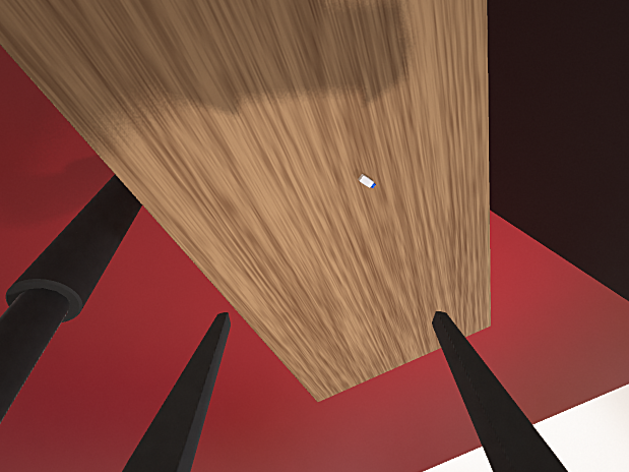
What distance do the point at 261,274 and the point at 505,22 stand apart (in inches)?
32.16

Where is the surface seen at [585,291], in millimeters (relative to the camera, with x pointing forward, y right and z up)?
(2100, 1958, -400)

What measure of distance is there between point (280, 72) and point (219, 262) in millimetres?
295

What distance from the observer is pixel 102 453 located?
1.857 metres

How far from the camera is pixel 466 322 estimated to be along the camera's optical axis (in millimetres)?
739

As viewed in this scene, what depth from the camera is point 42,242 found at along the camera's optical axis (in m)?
1.049

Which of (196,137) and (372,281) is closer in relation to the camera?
(196,137)

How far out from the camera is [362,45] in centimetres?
34.9

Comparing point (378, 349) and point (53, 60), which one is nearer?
point (53, 60)

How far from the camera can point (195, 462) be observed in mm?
2196

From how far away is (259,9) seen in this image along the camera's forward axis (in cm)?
31.0

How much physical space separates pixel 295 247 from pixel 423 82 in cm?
30.5

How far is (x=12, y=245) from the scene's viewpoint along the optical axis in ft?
3.386

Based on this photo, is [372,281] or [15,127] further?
[15,127]

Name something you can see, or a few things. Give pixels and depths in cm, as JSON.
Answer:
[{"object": "plug", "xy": [366, 181], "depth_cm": 44.4}]

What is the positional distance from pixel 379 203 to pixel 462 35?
245 millimetres

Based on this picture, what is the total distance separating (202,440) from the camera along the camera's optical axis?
2050 mm

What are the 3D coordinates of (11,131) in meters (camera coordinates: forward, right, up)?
(0.854, -0.896, 0.308)
